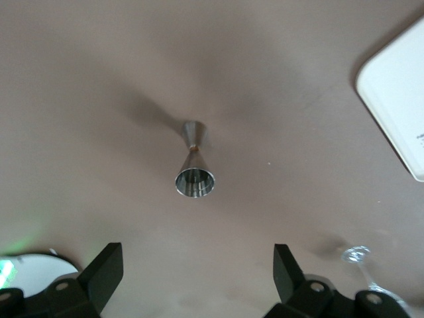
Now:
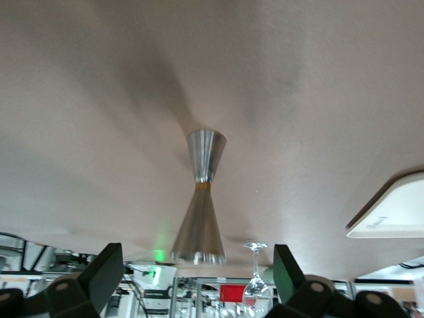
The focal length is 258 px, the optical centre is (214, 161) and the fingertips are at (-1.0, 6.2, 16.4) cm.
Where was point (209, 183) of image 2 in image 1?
[197, 147]
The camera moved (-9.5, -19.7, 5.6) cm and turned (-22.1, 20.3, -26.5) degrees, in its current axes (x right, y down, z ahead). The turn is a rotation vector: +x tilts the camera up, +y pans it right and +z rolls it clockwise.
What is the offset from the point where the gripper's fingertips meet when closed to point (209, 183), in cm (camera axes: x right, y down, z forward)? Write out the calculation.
Same point in image 1: (197, 147)
Lens distortion: small
Corrected for the turn = (197, 147) rotated by (22.1, -20.3, 26.5) degrees = (130, 4)
Parallax in y = 4 − 183 = -179 px
Pixels from centre = 4 − 161 = -157 px
Depth = (focal length × move down − pixels from centre × move ahead) ÷ parallax = (258 × (-19.7) − (-157) × 5.6) ÷ (-179) = (-5082.6 − (-879.2)) ÷ (-179) = -4203.4 ÷ (-179) = 23.5 cm
Right of the camera = (x − centre x) × depth ÷ focal length = (209 − 214) × 23.5 ÷ 258 = -0.5 cm
Down from the camera = (y − centre y) × depth ÷ focal length = (183 − 161) × 23.5 ÷ 258 = 2.0 cm
Offset = (right, down, depth) − fingertips = (-0.5, 2.0, 23.5) − (-1.0, 6.2, 16.4) = (0.5, -4.2, 7.1) cm
Is that point where the fingertips would close? no
